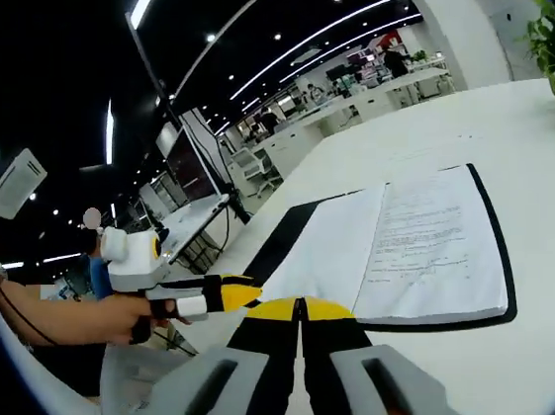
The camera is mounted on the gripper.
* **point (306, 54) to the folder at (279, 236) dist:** 640 cm.
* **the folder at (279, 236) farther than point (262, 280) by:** 11 cm.
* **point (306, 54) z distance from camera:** 492 cm.
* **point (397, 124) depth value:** 70 cm.
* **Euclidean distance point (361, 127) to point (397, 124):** 25 cm.
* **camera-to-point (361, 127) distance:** 93 cm.
